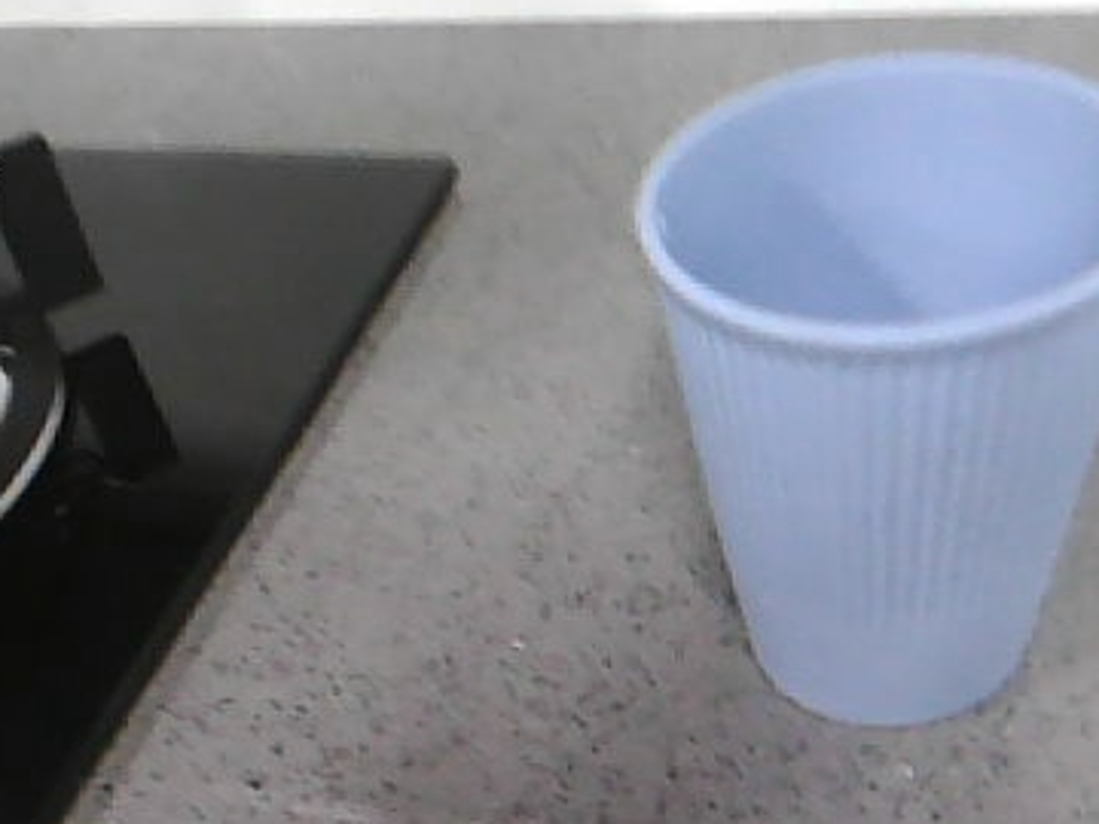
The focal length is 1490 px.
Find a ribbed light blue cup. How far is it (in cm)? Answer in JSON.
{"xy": [908, 370], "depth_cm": 21.8}
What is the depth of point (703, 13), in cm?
52.5
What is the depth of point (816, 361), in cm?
21.9
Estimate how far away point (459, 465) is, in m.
0.379
